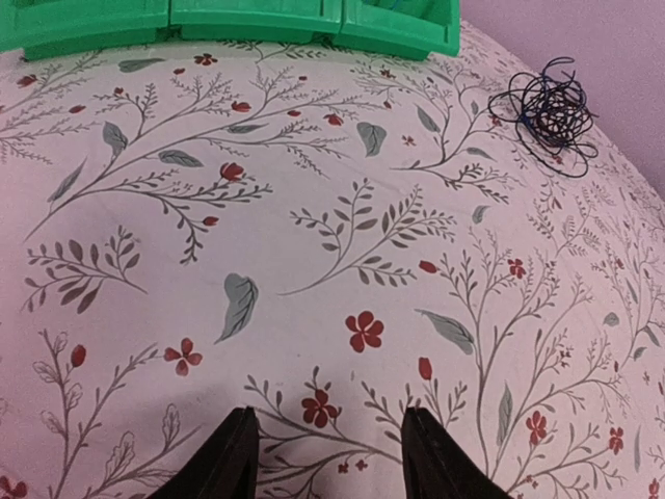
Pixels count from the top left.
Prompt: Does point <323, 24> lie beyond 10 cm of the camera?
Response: yep

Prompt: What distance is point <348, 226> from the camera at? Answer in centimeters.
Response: About 16.2 cm from the camera.

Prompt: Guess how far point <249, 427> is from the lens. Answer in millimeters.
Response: 97 mm or so.

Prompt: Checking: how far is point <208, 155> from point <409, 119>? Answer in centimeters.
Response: Roughly 14.1 cm in a straight line.

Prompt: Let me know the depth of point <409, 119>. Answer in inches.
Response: Close to 9.1 in.

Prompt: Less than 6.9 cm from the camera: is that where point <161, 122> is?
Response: nope

